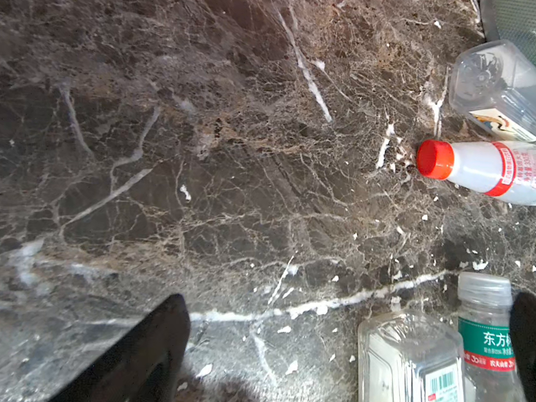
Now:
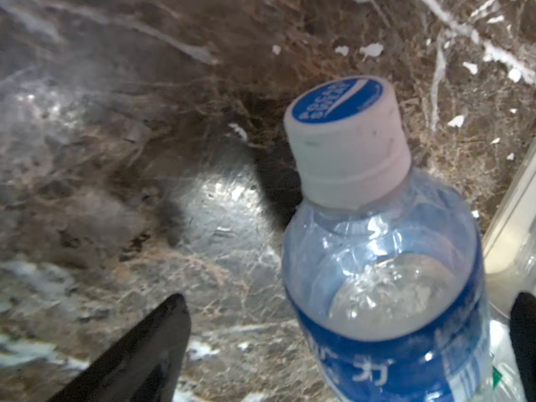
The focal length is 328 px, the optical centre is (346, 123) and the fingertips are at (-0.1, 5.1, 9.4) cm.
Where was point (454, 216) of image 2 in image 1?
out of view
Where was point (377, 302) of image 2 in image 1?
out of view
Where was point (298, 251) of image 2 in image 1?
out of view
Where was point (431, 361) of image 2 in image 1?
out of view
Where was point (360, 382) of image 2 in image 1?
out of view
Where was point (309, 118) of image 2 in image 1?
out of view
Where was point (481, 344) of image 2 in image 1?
out of view
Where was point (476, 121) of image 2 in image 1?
[309, 357]
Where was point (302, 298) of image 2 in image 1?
out of view
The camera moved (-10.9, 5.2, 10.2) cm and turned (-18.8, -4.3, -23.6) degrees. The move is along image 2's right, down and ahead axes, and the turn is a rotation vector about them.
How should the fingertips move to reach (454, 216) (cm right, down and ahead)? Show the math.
In image 1: out of view, so can't triangulate
Depth ≈ 9.2 cm
Right of the camera ≈ 3.1 cm
Down from the camera ≈ 2.4 cm
Offset = (right, down, depth) − fingertips = (3.1, 2.4, 9.2) − (-0.1, 5.1, 9.4) = (3.2, -2.7, -0.2) cm
Would closing now pinch that exact spot? no
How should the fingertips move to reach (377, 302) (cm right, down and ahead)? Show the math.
In image 1: out of view, so can't triangulate
Depth ≈ 8.1 cm
Right of the camera ≈ 0.8 cm
Down from the camera ≈ 4.1 cm
Offset = (right, down, depth) − fingertips = (0.8, 4.1, 8.1) − (-0.1, 5.1, 9.4) = (0.9, -1.0, -1.3) cm
Would closing now pinch that exact spot? maybe
